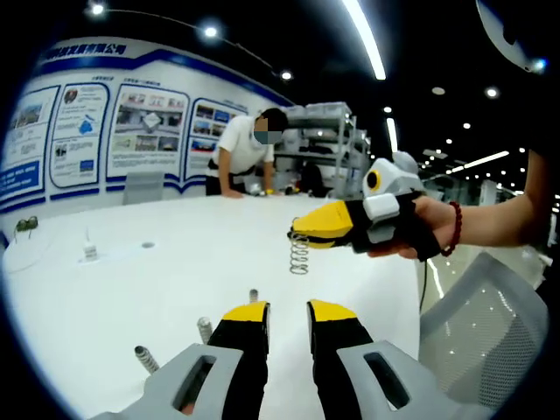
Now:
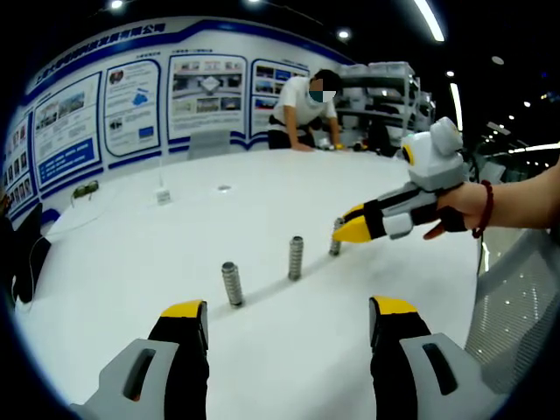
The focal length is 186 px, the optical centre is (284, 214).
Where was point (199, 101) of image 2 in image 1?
[138, 138]
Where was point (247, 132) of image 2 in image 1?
[181, 175]
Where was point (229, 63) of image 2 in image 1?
[173, 100]
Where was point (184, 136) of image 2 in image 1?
[121, 174]
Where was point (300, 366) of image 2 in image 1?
out of view
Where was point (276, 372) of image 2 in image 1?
out of view
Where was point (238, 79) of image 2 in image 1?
[178, 118]
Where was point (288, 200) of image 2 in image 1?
[208, 261]
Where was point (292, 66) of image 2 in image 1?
[232, 107]
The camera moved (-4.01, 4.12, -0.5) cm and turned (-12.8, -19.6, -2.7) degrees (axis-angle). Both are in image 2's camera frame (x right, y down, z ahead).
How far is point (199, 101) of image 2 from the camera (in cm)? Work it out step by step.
Match in image 1: (138, 138)
Lens distortion: too large to triangulate
Depth ≈ 164.1 cm
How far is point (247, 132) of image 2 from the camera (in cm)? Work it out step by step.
Match in image 1: (181, 175)
Lens distortion: too large to triangulate
Depth ≈ 219.0 cm
